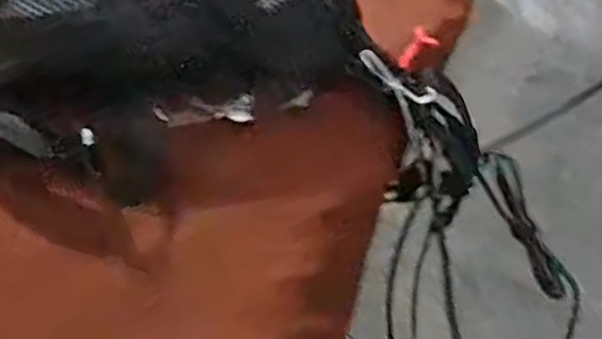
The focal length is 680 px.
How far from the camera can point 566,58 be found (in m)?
1.628

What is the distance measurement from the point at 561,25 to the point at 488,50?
0.175m

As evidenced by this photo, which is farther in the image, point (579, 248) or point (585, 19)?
point (585, 19)

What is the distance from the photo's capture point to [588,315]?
4.068ft

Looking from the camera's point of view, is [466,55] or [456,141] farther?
[466,55]

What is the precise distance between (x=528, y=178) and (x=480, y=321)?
1.002 ft

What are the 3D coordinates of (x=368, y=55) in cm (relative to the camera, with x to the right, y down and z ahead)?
(4.6, -7.8, 47.7)

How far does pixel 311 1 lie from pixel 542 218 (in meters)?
0.980

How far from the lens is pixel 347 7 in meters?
0.475

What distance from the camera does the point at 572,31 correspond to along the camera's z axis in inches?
64.49

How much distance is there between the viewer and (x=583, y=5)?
1.649 m

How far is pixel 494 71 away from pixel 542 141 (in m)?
0.366

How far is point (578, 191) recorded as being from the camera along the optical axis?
4.345 feet

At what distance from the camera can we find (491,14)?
1626mm

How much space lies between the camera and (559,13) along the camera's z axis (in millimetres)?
1636

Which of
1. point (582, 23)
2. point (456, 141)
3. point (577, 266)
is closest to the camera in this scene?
point (456, 141)

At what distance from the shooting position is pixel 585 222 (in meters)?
1.312

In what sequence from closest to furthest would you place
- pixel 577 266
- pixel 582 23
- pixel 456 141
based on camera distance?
1. pixel 456 141
2. pixel 577 266
3. pixel 582 23

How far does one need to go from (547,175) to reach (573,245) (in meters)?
0.139

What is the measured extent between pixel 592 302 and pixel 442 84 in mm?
899

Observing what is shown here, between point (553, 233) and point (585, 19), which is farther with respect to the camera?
point (585, 19)

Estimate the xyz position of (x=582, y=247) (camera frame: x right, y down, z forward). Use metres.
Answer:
(0.520, 0.145, 1.295)

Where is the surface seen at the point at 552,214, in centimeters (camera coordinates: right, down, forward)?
(47.2, 8.5, 131.2)
